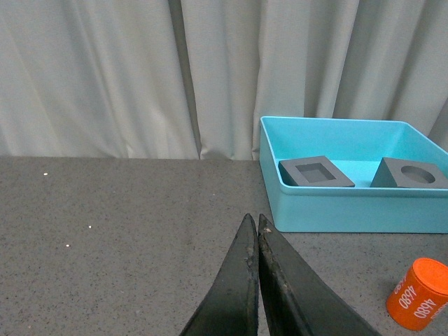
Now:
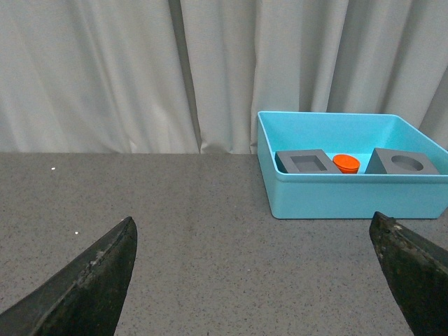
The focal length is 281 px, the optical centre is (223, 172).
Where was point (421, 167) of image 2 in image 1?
[433, 179]
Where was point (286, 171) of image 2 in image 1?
[291, 183]
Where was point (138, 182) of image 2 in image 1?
[135, 190]
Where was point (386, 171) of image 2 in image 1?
[395, 184]
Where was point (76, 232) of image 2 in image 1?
[67, 245]
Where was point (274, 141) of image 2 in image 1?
[277, 148]
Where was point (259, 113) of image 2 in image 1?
[262, 118]
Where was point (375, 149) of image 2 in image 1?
[383, 159]
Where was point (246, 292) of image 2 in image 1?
hidden
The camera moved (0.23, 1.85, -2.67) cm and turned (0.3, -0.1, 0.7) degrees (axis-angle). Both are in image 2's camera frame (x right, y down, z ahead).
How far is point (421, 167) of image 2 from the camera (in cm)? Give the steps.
In image 1: (433, 179)
Lens distortion: small
With the camera's turn undone = (433, 179) rotated by (-0.3, 0.1, -0.7) degrees = (434, 178)
Disparity in x = 434 - 421 = 13 px
Pixels from centre = 434 - 223 = 211 px
Depth = (focal length · move right - pixels from centre · move ahead) / disparity = (281 · 0.23 - 211 · (-2.67)) / 13 = (64.63 - (-563.37)) / 13 = 628 / 13 = 48.3 cm
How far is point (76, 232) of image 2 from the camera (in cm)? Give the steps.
In image 1: (67, 245)
Lens distortion: small
With the camera's turn undone = (67, 245) rotated by (-0.3, 0.1, -0.7) degrees = (68, 248)
Disparity in y = 248 - 232 = 16 px
Pixels from centre = 248 - 172 = 76 px
Depth = (focal length · move down - pixels from centre · move ahead) / disparity = (281 · 1.85 - 76 · (-2.67)) / 16 = (519.85 - (-202.92)) / 16 = 722.77 / 16 = 45.2 cm
